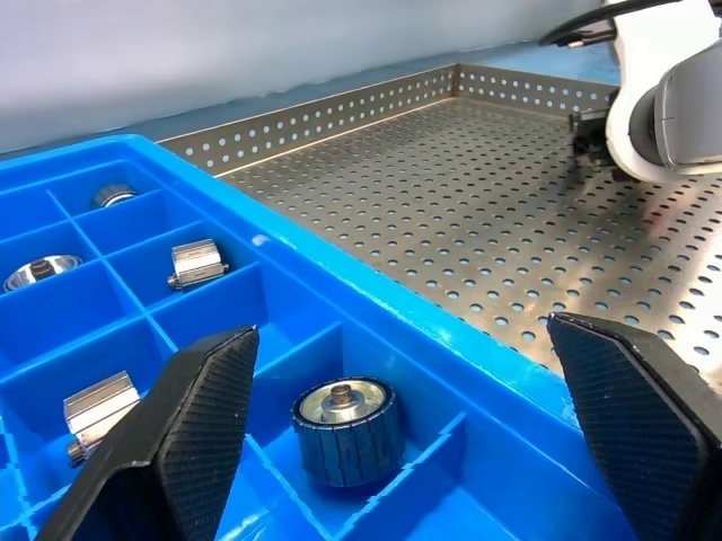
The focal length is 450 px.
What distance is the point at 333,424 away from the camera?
0.14 metres

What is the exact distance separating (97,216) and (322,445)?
0.19 m

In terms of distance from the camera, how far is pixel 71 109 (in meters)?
0.48

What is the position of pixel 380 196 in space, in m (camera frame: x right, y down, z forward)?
(0.016, -0.064, 0.367)

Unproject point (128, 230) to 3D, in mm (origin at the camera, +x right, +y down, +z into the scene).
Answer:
(-136, -26, 259)

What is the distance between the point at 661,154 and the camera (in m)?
0.26

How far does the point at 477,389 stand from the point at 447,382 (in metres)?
0.01

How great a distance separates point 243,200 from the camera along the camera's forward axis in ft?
0.69

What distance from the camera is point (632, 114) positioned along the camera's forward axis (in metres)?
0.27

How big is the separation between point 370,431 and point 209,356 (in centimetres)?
7.6

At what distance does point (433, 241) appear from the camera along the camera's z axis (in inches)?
12.01

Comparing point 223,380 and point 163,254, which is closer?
point 223,380

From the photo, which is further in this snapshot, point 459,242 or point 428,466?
point 459,242

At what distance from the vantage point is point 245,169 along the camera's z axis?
0.43 m

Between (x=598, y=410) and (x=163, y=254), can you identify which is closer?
(x=598, y=410)

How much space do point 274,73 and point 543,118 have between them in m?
0.36

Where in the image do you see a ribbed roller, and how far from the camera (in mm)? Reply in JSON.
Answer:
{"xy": [344, 431], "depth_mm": 138}

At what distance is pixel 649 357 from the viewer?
7.3 cm
